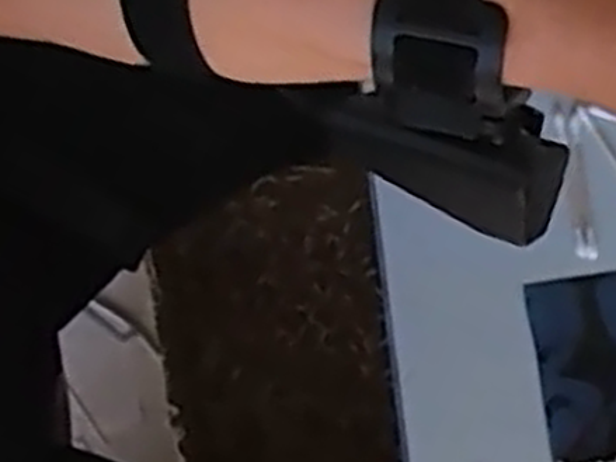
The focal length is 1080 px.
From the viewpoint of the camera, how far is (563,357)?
20.12 inches

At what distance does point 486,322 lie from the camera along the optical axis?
1.697 feet

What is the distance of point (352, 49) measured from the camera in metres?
0.291

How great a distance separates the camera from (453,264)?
52.4cm

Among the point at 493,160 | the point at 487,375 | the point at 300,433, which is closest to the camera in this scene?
the point at 493,160

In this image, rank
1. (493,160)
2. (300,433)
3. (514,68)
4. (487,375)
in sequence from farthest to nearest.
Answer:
(300,433) > (487,375) > (493,160) > (514,68)

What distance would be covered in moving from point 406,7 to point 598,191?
0.276 metres

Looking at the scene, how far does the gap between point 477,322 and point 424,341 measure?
2.7 cm

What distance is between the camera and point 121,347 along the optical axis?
0.962 m

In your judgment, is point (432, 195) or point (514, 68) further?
point (432, 195)

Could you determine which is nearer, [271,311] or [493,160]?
[493,160]

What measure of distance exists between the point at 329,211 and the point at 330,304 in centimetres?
8.1

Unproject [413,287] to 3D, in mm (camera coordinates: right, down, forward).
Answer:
(51, 27, 522)

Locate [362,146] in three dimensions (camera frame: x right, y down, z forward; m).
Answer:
(0.017, -0.026, 0.328)

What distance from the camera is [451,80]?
0.918ft

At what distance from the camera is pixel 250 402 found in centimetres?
92.1

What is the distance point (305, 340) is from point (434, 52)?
68.5 cm

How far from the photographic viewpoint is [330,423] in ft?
2.987

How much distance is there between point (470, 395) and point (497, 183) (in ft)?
0.726

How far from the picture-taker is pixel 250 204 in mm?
980

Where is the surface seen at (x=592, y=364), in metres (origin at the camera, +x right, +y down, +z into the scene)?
(0.134, 0.063, 0.507)

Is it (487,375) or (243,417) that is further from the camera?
(243,417)

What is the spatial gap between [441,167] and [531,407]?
0.223 m
